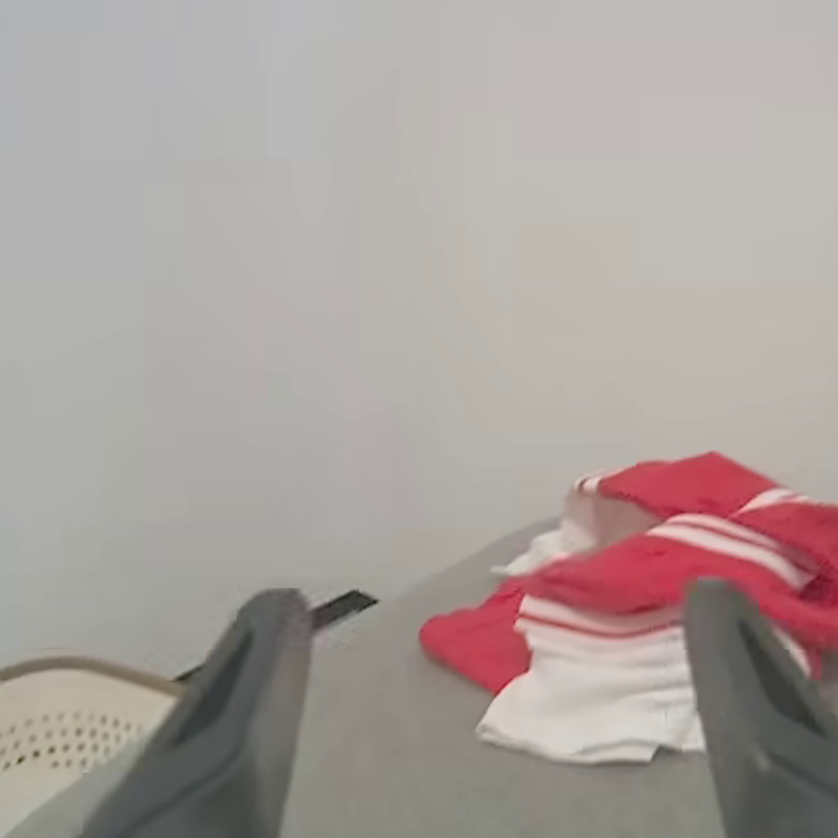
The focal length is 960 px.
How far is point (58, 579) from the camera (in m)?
0.835
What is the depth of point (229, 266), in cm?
89.4
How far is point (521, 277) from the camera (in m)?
0.850
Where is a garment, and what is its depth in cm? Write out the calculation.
Position in the image: (567, 640)
Edge pixels: (492, 703), (823, 503)
Span in the image = √((823 − 492)² + (703 − 503)²) = 387 px
Physical span ≈ 16.6 cm
Depth = focal length × physical span ÷ span in the image = 960 × 16.6 ÷ 387 = 41.2 cm
